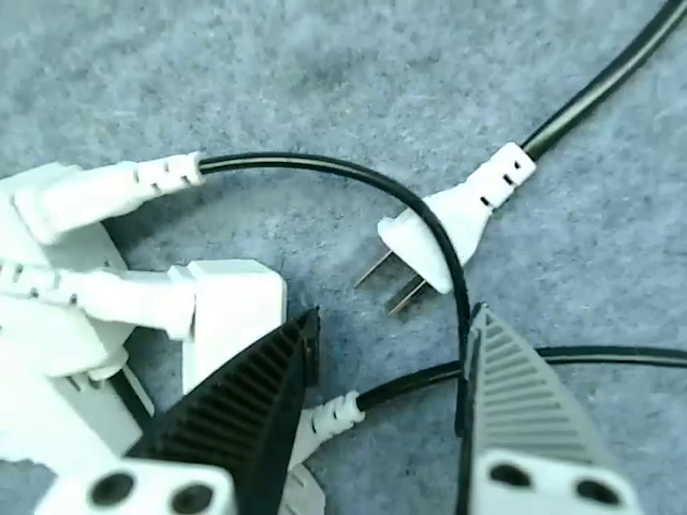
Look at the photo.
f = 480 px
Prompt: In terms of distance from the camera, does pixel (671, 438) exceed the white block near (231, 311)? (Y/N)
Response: Y

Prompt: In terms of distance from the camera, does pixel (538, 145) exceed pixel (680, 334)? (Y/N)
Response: N

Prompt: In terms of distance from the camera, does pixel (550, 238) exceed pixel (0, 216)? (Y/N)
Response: Y

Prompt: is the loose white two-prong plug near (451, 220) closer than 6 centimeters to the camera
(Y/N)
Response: N

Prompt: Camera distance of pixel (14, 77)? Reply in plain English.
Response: Depth: 12.0 centimeters.

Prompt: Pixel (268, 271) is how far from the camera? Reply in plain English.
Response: That's 11.3 centimeters.

